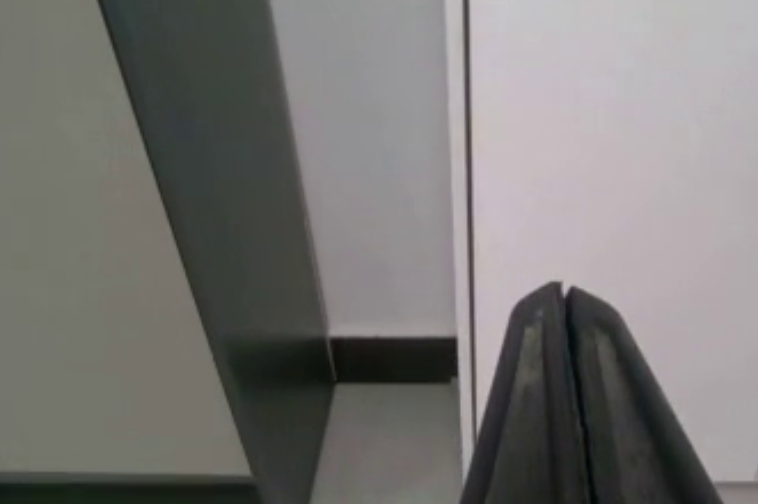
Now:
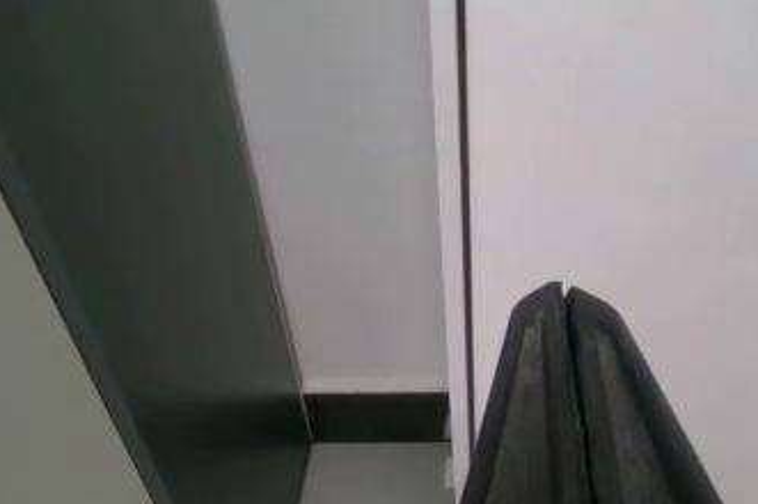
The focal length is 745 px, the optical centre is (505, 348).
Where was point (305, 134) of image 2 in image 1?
[338, 111]
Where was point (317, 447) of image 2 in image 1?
[339, 387]
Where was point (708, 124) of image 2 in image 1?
[635, 86]
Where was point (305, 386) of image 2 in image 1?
[331, 330]
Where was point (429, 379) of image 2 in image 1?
[438, 324]
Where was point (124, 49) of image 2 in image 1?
[211, 37]
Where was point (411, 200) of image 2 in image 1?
[423, 167]
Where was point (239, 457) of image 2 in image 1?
[282, 374]
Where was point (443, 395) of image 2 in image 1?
[451, 344]
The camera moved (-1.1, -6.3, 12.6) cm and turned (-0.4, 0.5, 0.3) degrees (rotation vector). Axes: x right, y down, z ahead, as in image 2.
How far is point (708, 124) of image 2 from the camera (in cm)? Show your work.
Match in image 1: (635, 86)
Lens distortion: small
With the camera's turn undone = (635, 86) rotated by (0.4, -0.5, -0.3) degrees = (627, 80)
Disparity in x = 627 - 708 = -81 px
Pixels from centre = 627 - 505 = 122 px
Depth = (focal length × move right - pixels from centre × move ahead) / disparity = (745 × (-1.1) - 122 × 12.6) / (-81) = (-819.5 - 1537.2) / (-81) = -2356.7 / (-81) = 29.1 cm
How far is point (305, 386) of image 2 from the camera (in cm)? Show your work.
Match in image 1: (331, 330)
Lens distortion: small
With the camera's turn undone = (331, 330) rotated by (0.4, -0.5, -0.3) degrees = (324, 326)
Disparity in y = 326 - 386 = -60 px
Pixels from centre = 326 - 348 = -22 px
Depth = (focal length × move down - pixels from centre × move ahead) / disparity = (745 × (-6.3) - (-22) × 12.6) / (-60) = (-4693.5 - (-277.2)) / (-60) = -4416.3 / (-60) = 73.6 cm
